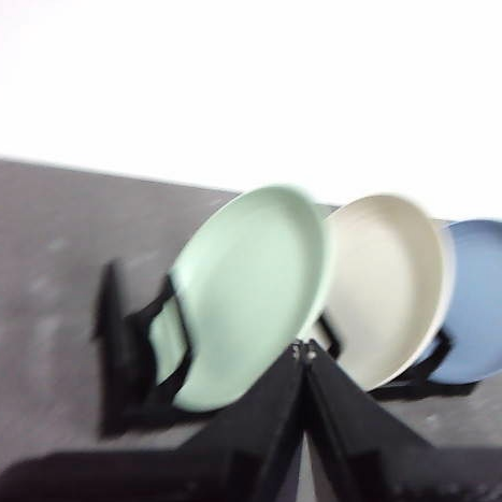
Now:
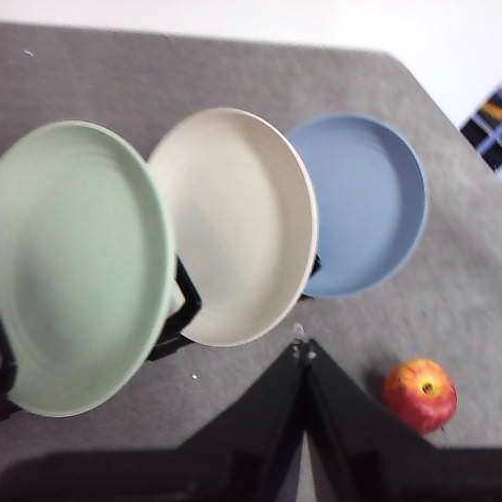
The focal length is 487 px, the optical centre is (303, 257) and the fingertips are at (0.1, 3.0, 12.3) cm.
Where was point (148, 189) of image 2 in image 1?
[315, 225]
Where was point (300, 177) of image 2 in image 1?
[434, 243]
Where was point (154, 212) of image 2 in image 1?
[318, 243]
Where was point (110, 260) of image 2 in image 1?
[272, 294]
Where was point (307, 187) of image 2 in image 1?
[440, 249]
